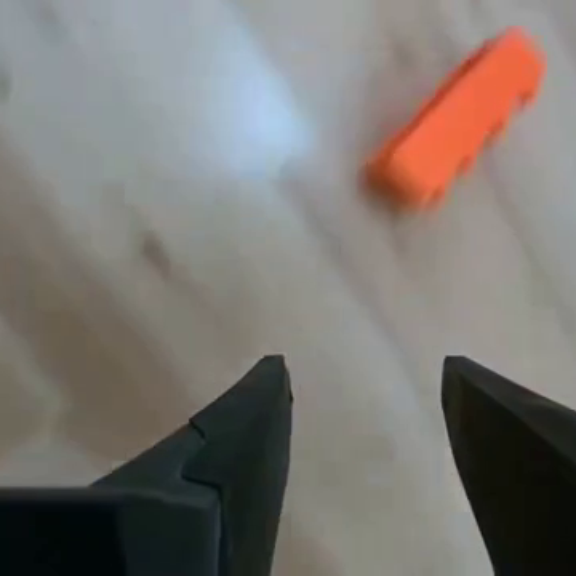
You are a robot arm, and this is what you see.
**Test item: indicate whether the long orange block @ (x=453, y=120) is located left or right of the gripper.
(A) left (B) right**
(B) right

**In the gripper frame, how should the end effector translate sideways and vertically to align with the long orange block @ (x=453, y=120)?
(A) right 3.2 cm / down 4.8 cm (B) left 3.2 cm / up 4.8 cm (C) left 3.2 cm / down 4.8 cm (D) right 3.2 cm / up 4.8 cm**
(D) right 3.2 cm / up 4.8 cm

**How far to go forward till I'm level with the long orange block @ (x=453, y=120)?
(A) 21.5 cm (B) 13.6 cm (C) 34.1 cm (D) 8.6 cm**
(D) 8.6 cm

